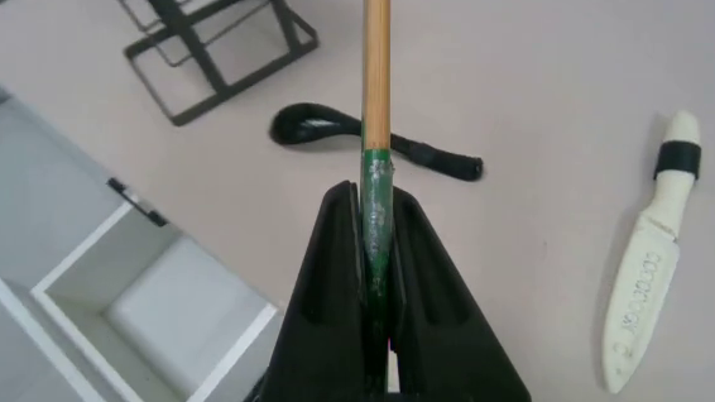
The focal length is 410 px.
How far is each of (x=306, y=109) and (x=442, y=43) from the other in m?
0.18

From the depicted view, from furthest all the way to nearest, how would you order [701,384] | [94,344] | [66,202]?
[66,202]
[94,344]
[701,384]

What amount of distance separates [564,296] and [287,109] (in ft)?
0.81

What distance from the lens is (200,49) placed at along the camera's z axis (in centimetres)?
31.0

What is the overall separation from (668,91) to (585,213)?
0.549 feet

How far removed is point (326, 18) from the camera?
44.0cm

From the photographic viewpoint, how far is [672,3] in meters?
0.45

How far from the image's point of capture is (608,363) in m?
0.26

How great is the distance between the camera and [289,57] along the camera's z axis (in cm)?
40.1

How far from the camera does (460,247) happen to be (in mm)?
306

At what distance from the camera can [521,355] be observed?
267 mm

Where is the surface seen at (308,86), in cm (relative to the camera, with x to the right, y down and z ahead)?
(-4.7, -10.8, 39.2)

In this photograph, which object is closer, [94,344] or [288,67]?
[288,67]

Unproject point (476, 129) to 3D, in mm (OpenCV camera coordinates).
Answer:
(103, -62, 365)

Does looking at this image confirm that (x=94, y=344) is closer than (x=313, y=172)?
No

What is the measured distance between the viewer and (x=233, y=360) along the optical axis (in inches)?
20.93

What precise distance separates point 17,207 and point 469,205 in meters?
1.56

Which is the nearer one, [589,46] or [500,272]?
[500,272]

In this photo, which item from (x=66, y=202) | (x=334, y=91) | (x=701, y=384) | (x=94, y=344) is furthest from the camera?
(x=66, y=202)

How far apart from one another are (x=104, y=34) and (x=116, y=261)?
0.37 m

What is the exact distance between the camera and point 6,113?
4.934 ft

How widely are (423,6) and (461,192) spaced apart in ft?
0.79

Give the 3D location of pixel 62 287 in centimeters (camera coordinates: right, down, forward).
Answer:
(-44.6, 13.1, 59.8)
